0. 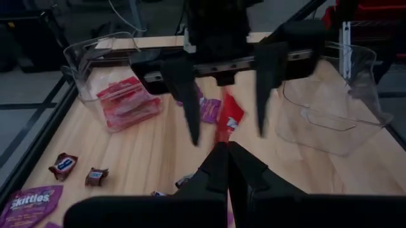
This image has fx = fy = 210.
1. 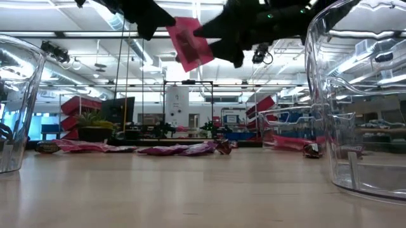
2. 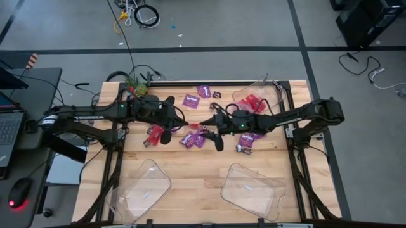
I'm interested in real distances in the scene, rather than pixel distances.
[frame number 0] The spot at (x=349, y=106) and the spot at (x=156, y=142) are 18.0 inches apart.
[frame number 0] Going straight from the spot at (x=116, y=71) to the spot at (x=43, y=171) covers 12.9 inches.
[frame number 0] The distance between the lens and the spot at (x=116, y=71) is 24.0 inches.
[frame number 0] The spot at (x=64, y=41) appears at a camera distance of 79.7 inches.
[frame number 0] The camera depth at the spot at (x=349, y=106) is 19.1 inches.
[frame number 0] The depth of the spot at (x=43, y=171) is 15.3 inches.
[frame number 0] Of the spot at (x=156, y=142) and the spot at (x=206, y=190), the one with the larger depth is the spot at (x=156, y=142).
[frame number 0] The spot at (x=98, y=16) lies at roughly 110.6 inches from the camera.
